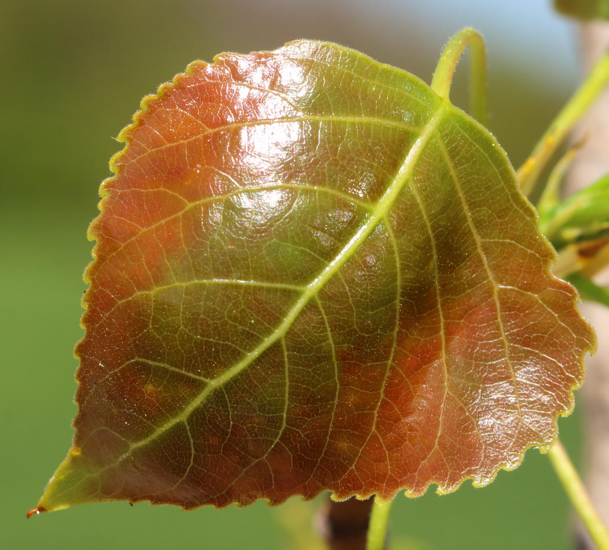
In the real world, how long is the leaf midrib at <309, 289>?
40 mm
